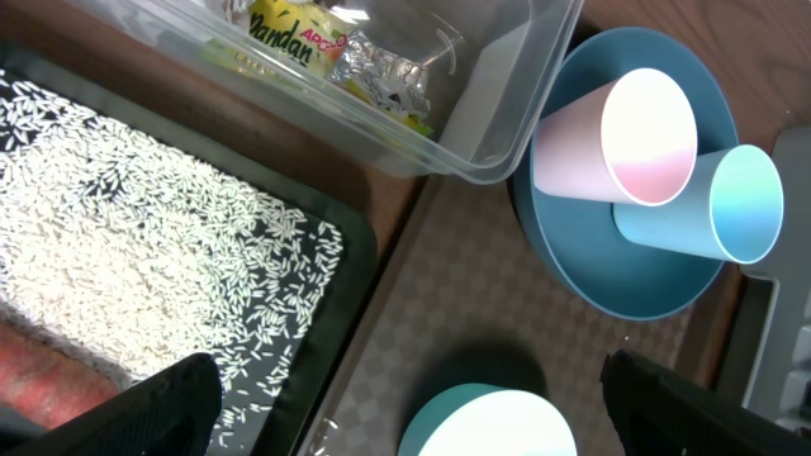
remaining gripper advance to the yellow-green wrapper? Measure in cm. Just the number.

19

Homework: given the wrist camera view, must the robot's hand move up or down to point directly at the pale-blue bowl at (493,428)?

down

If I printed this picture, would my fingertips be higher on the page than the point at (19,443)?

yes

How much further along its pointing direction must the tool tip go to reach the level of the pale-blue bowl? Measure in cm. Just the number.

10

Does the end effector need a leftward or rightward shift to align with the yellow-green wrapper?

left

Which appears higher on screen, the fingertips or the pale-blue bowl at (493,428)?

the fingertips

